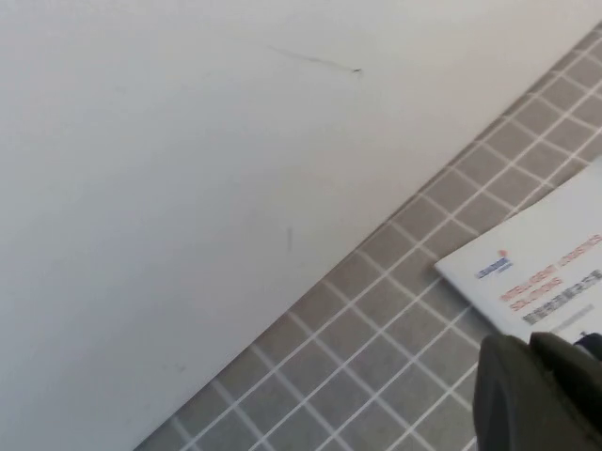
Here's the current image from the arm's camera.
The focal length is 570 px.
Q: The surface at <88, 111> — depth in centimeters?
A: 30.0
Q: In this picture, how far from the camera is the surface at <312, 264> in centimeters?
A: 58.1
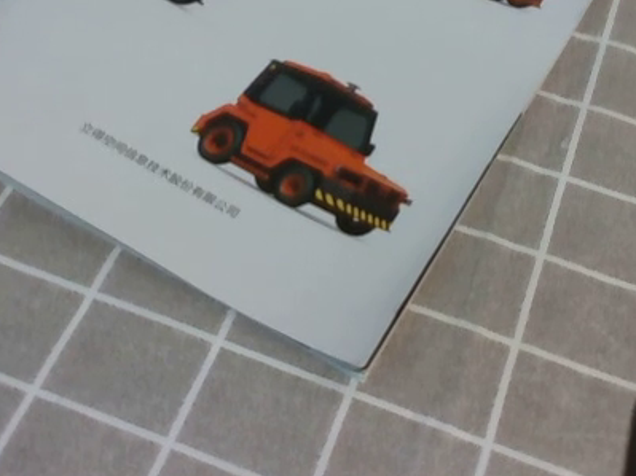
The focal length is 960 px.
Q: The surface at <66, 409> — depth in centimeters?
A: 32.0
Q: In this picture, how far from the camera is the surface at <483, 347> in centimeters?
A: 34.4
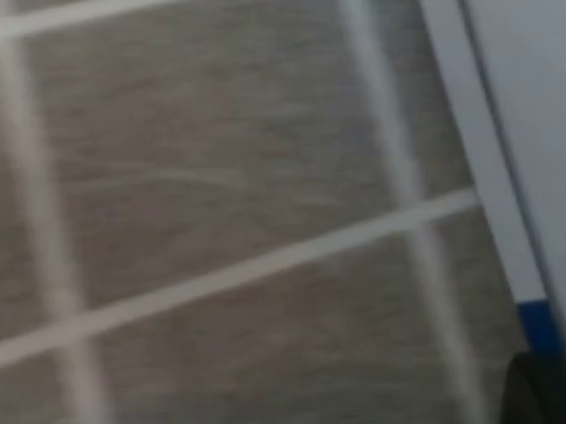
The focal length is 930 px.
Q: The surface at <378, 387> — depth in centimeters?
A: 15.6
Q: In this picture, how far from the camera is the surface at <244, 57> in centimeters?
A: 16.0
